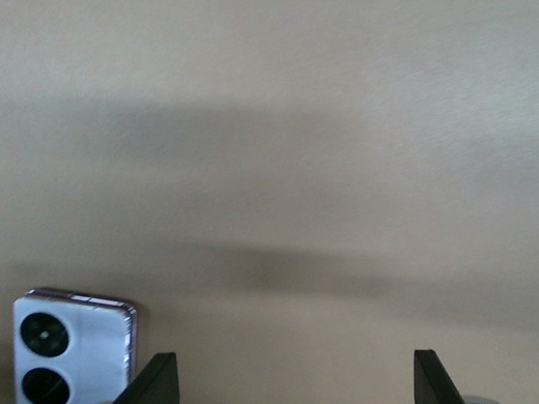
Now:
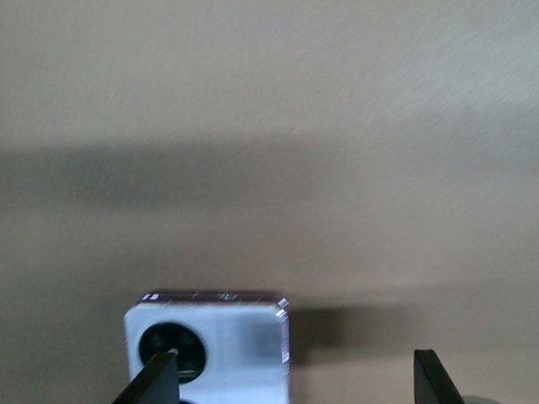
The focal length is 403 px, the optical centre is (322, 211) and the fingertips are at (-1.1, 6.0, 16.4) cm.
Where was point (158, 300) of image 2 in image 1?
[39, 296]
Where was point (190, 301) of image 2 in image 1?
[63, 300]
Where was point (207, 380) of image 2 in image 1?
[68, 357]
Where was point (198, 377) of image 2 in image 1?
[61, 354]
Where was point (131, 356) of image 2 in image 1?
[15, 334]
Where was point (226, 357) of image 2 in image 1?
[83, 343]
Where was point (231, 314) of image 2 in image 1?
[89, 314]
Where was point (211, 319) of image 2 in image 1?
[75, 315]
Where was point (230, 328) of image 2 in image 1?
[87, 324]
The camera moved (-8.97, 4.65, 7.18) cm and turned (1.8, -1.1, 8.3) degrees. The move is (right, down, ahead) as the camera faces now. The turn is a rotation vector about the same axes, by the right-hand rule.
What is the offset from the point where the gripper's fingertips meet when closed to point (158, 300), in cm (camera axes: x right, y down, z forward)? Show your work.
Match in image 1: (39, 296)
Lens distortion: small
Without the rotation = (39, 296) rotated by (-1.8, 1.1, -8.3) degrees = (64, 347)
Parallax in x = 64 − 158 = -94 px
Pixels from centre = 64 − 322 = -258 px
Depth = (focal length × move right − pixels from centre × move ahead) / parallax = (403 × (-8.97) − (-258) × 7.18) / (-94) = (-3614.91 − (-1852.44)) / (-94) = -1762.47 / (-94) = 18.7 cm
Right of the camera = (x − centre x) × depth / focal length = (158 − 322) × 18.7 / 403 = -7.6 cm
Down from the camera = (y − centre y) × depth / focal length = (300 − 211) × 18.7 / 403 = 4.1 cm
From the fingertips = (right, down, depth) − fingertips = (-7.6, 4.1, 18.7) − (-1.1, 6.0, 16.4) = (-6.5, -1.9, 2.3) cm
Between the fingers? no
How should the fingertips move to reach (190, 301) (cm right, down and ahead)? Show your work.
Match in image 1: (63, 300)
Lens distortion: small
Without the rotation = (63, 300) rotated by (-1.8, 1.1, -8.3) degrees = (88, 348)
Parallax in x = 88 − 190 = -102 px
Pixels from centre = 88 − 322 = -234 px
Depth = (focal length × move right − pixels from centre × move ahead) / parallax = (403 × (-8.97) − (-234) × 7.18) / (-102) = (-3614.91 − (-1680.12)) / (-102) = -1934.79 / (-102) = 19.0 cm
Right of the camera = (x − centre x) × depth / focal length = (190 − 322) × 19.0 / 403 = -6.2 cm
Down from the camera = (y − centre y) × depth / focal length = (301 − 211) × 19.0 / 403 = 4.2 cm
From the fingertips = (right, down, depth) − fingertips = (-6.2, 4.2, 19.0) − (-1.1, 6.0, 16.4) = (-5.1, -1.8, 2.6) cm
Between the fingers? no
